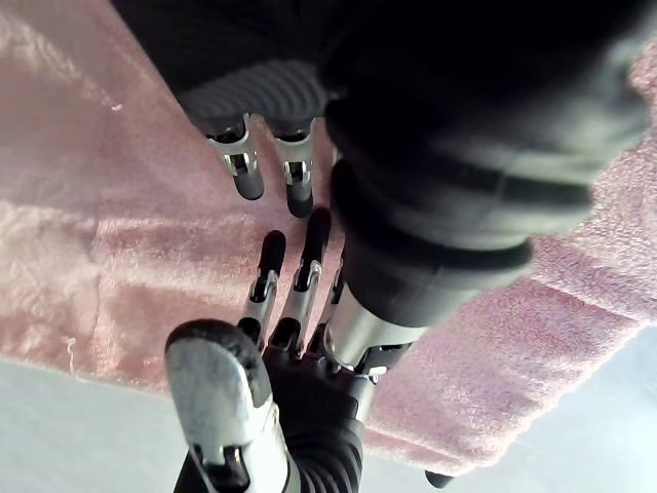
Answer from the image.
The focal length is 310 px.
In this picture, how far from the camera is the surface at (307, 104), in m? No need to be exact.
0.08 m.
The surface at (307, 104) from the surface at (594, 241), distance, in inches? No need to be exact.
7 in.
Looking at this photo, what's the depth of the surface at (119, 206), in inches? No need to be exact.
8 in.
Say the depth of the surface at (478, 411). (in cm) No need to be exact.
19 cm.
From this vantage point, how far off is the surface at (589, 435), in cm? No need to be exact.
28 cm.
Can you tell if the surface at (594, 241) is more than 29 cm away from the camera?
No.
